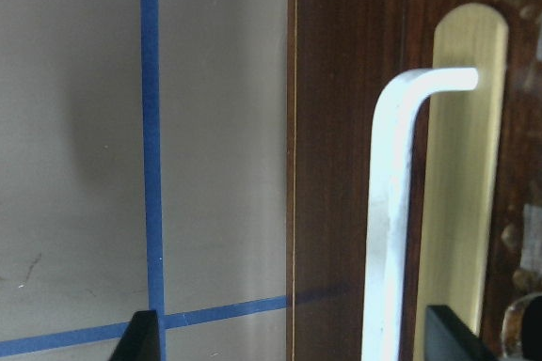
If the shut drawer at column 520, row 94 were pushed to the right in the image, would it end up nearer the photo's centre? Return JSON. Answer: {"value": "no"}
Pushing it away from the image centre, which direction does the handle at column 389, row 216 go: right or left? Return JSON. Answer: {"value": "right"}
